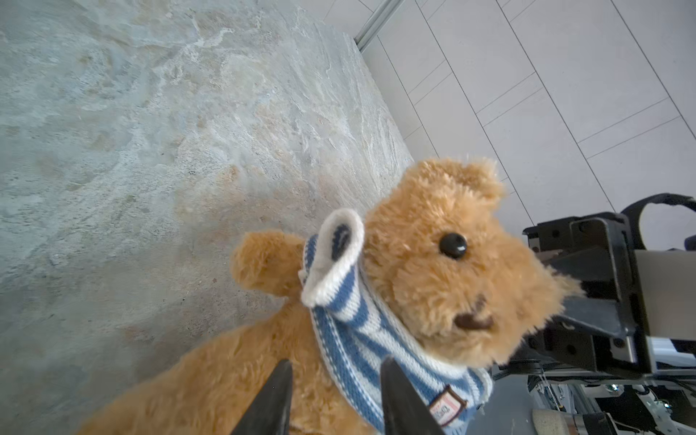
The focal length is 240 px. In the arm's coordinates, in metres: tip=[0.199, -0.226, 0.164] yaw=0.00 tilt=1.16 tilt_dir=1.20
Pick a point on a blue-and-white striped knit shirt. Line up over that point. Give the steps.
Blue-and-white striped knit shirt: at (361, 332)
Going straight down, the gripper lands at: (258, 381)
Gap right in the picture ≈ 0.027 m
Gap up in the picture ≈ 0.018 m
Picture right, in the arm's axes = (cos(yaw), sin(yaw)) = (cos(0.00), sin(0.00)) = (1.000, 0.000)
Picture up, in the arm's axes = (-sin(yaw), cos(yaw)) = (0.000, 1.000)
Move = gap right × picture right + gap up × picture up = 0.027 × (1.000, 0.000) + 0.018 × (0.000, 1.000) = (0.027, 0.018) m
New position = tip + move = (0.199, -0.226) + (0.027, 0.018) = (0.226, -0.208) m
Length of the move = √(0.027² + 0.018²) = 0.032 m
Lined up to begin with (within 0.02 m)? 0.032 ≥ 0.02, so no
